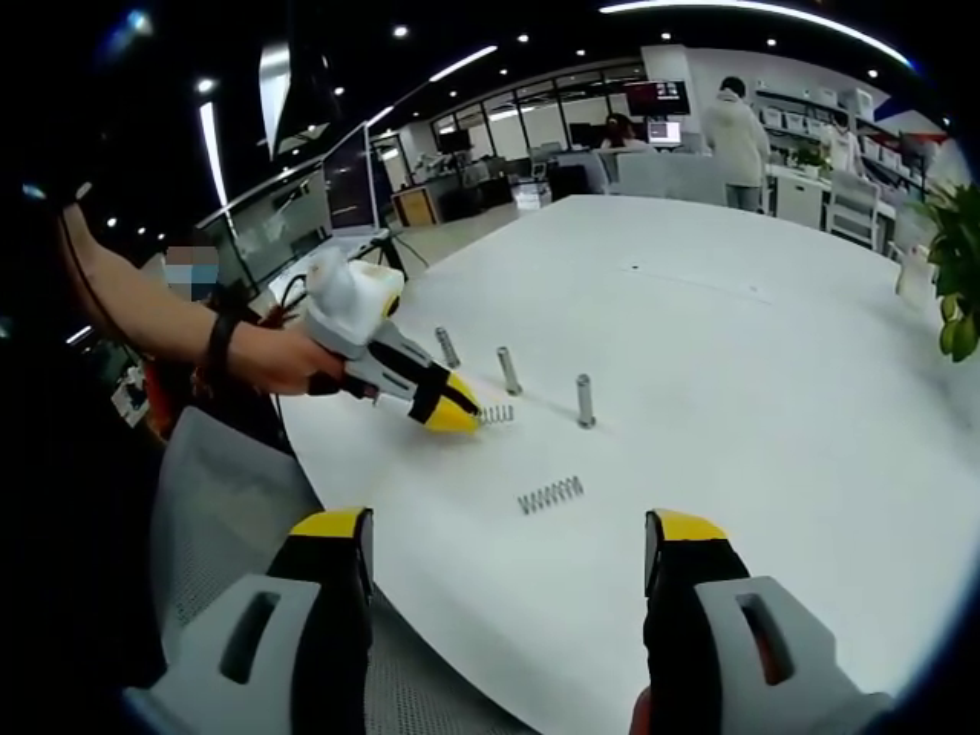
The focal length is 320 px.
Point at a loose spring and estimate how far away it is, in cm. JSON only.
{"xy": [550, 496], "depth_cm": 25.2}
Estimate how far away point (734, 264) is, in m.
0.466
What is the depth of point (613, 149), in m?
1.740
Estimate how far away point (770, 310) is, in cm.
34.9
